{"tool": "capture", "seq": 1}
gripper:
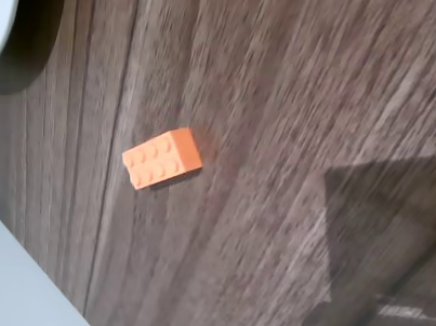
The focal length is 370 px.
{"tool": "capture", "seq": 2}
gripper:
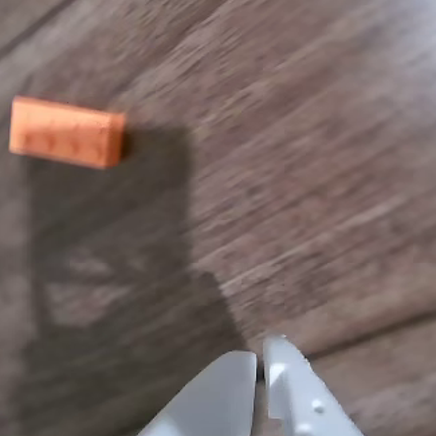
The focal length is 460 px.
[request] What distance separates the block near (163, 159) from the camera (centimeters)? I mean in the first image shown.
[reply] 15.1
